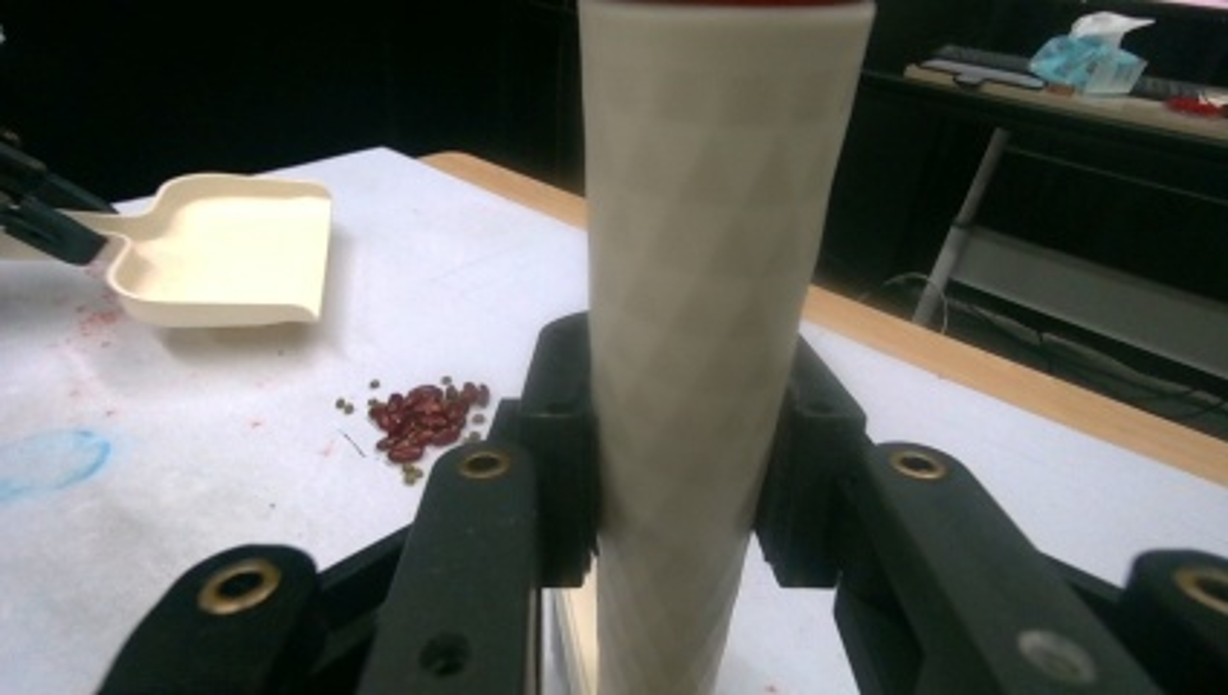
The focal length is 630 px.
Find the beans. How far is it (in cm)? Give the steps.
Pixel: (424, 409)
Edge pixels: (383, 435), (482, 404)
Size in the image = √((482 - 383)² + (435 - 404)²) = 104 px
True size ≈ 5.4 cm
Depth = focal length · true size / size in the image = 630 · 5.4 / 104 = 32.7 cm
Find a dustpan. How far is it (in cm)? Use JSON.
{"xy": [224, 247], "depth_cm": 42.5}
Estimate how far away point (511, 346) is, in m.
0.395
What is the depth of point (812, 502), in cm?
7.9
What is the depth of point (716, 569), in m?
0.087
